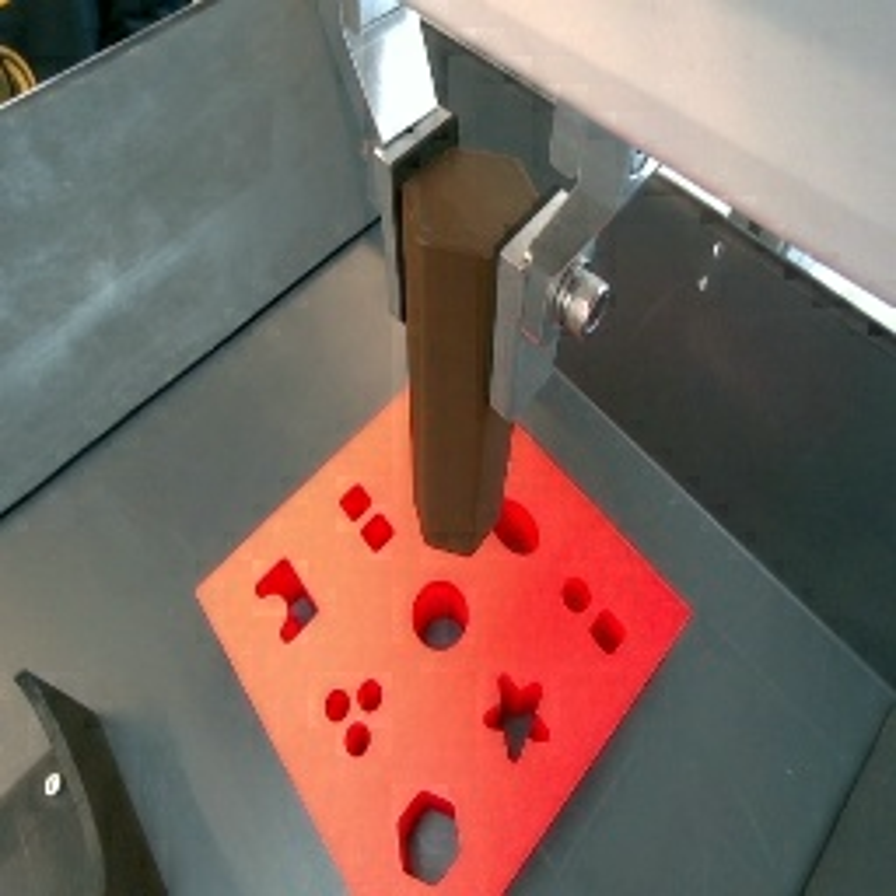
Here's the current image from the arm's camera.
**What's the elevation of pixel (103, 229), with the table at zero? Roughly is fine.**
8 cm

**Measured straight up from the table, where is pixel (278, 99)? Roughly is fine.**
9 cm

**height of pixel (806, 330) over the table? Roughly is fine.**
15 cm

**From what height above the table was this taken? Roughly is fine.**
38 cm

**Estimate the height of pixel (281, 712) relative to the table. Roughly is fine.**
5 cm

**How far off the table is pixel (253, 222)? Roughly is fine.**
4 cm

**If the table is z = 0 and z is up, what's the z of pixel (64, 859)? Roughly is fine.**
0 cm

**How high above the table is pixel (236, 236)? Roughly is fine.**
4 cm

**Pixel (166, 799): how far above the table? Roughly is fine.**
0 cm

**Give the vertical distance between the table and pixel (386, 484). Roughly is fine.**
5 cm

